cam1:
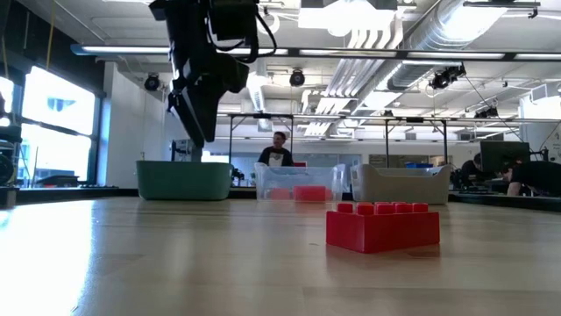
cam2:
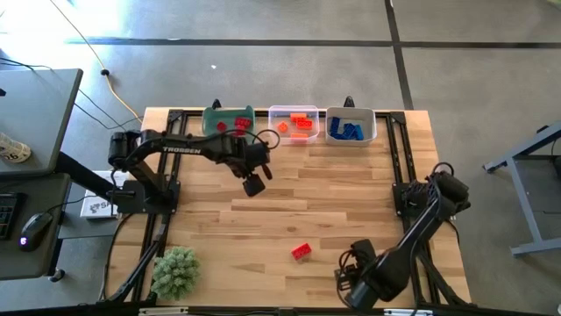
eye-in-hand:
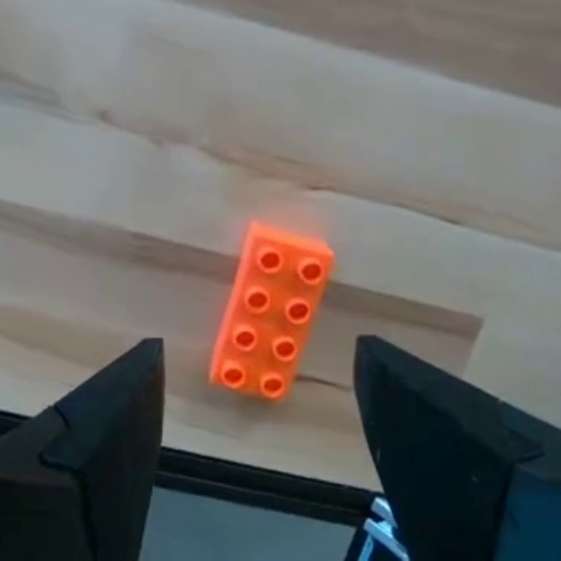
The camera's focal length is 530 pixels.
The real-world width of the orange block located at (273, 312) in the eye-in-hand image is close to 33 mm.
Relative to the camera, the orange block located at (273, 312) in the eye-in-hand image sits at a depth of 207 mm.
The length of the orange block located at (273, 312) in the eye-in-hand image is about 66 mm.
